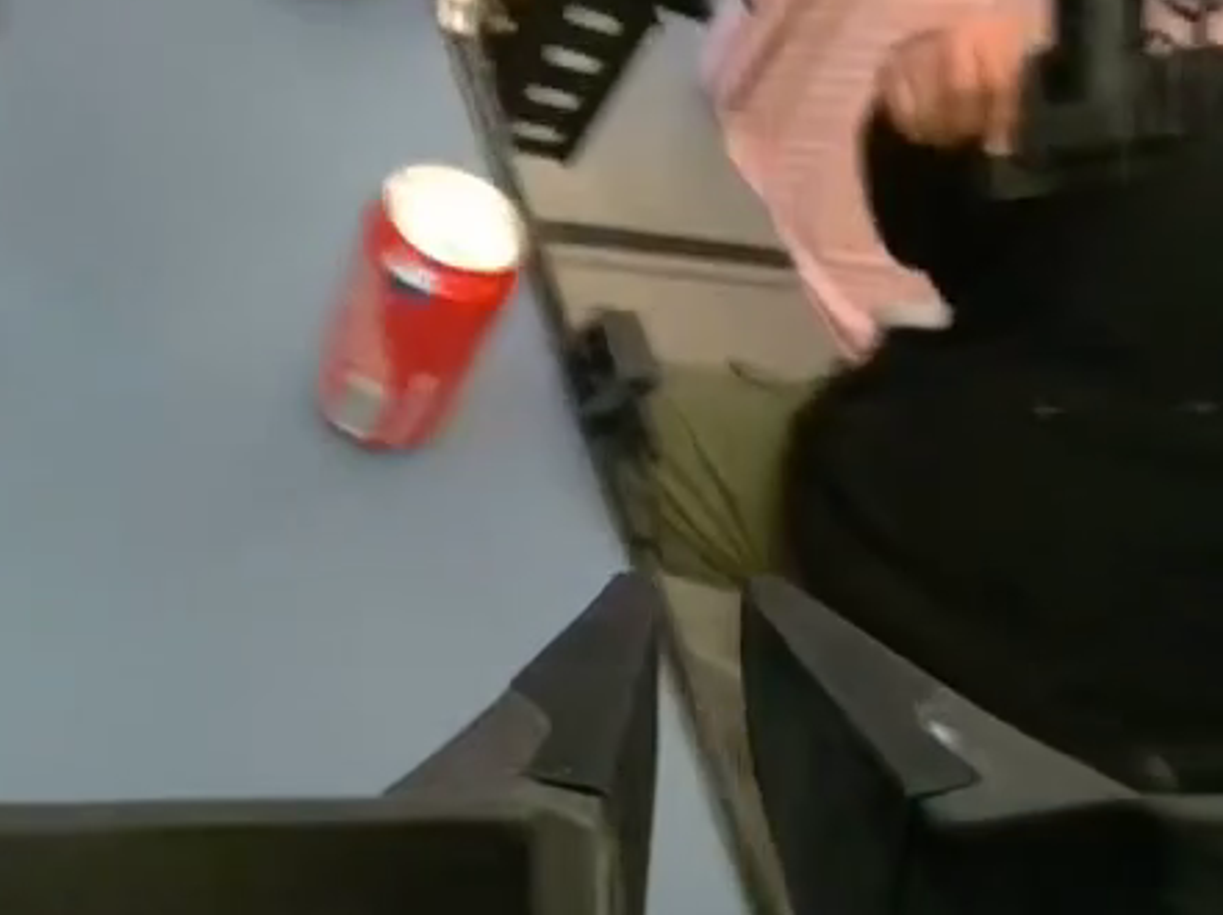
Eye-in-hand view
What does the can near (445, 234) measure lengthwise? Reply in plain English. It measures roughly 12.4 centimeters.
Give me the width of the can near (445, 234), please. Reply in plain English. Approximately 6.2 centimeters.
From where this photo was taken, how far away is the can near (445, 234)? Reply in plain English. Depth: 35.3 centimeters.
